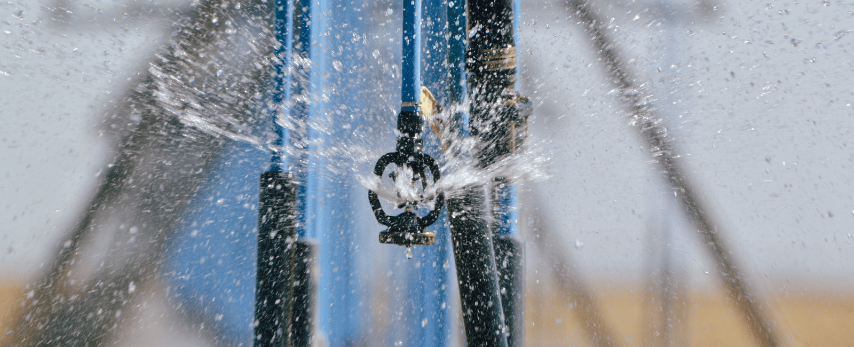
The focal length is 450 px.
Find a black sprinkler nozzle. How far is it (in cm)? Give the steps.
Location: (419, 166)
Edge pixels: (405, 244), (411, 111)
Span in pixels = √((411 - 405)² + (244 - 111)²) = 133 px
Actual span ≈ 13.0 cm
Distance = focal length · actual span / span in pixels = 450 · 13.0 / 133 = 44.0 cm
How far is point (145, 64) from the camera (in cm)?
57.4
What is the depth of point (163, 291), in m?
0.543
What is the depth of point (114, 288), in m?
0.572
